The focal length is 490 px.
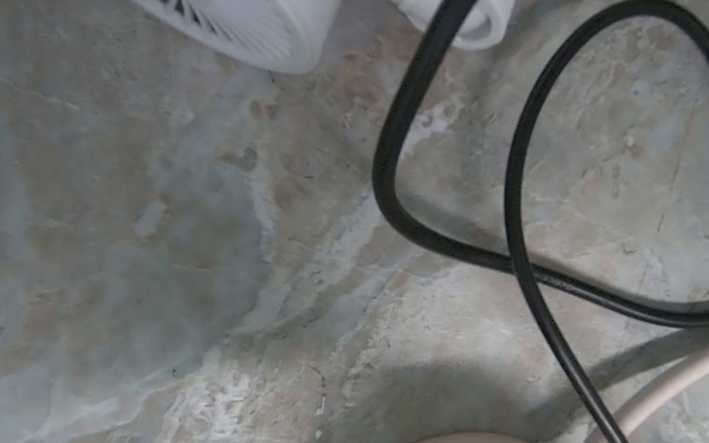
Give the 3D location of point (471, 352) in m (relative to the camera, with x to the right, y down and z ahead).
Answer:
(0.037, 0.039, 0.148)

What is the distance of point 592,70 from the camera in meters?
0.154

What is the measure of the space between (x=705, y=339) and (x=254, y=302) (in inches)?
5.86

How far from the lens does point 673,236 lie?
150 millimetres

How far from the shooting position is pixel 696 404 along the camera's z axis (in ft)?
0.477

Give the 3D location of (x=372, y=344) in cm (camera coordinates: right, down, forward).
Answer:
(0.6, 3.6, 14.8)

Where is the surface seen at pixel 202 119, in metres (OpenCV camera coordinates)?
(-0.041, -0.026, 0.154)

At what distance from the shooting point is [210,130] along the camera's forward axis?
154 mm

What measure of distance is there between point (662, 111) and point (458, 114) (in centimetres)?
6.9

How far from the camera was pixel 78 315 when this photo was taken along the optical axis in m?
0.150

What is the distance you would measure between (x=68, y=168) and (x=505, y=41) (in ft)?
0.428

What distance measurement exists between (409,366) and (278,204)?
0.198 ft

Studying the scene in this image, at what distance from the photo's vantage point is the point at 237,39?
0.450 feet

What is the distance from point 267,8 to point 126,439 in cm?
11.7

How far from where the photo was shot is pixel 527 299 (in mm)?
135

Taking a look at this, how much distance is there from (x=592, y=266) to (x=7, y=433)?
0.178 m

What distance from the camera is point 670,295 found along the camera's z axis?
0.148 meters

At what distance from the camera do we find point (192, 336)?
0.149 m
